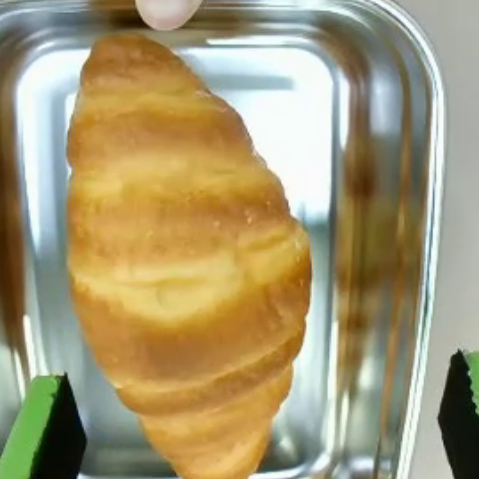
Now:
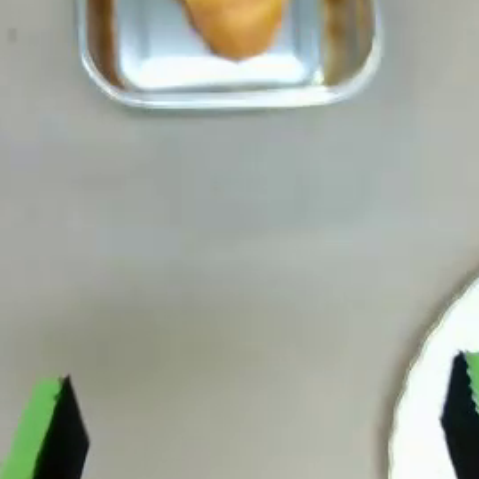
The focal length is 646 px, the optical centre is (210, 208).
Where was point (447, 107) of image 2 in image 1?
out of view
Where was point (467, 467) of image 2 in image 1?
on the gripper
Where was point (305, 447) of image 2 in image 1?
out of view
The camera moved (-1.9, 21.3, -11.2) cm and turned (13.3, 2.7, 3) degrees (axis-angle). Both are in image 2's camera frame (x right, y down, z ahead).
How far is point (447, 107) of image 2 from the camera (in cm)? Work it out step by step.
Match in image 1: out of view, so can't triangulate
Estimated depth ≈ 32.4 cm
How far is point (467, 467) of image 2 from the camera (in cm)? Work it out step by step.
Match in image 1: it moves with the camera, so can't triangulate
Estimated depth ≈ 11.2 cm
